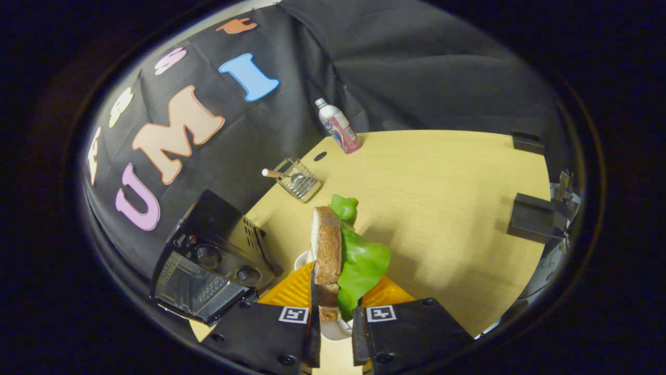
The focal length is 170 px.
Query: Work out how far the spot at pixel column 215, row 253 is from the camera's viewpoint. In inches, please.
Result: 6.9
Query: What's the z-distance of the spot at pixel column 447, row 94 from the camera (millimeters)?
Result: 452
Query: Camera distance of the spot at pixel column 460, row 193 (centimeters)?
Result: 21.3
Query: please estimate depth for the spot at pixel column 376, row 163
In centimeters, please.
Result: 38.7
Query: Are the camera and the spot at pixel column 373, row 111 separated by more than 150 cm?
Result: no
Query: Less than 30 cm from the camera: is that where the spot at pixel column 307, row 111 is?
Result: no
